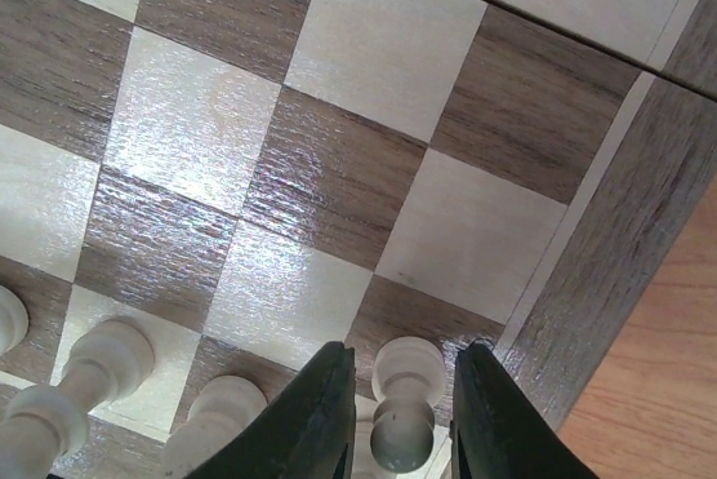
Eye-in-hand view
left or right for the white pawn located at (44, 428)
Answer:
left
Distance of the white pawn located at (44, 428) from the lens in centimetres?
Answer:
approximately 8.8cm
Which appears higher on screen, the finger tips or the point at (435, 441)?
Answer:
the finger tips
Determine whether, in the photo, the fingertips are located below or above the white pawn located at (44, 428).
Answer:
above
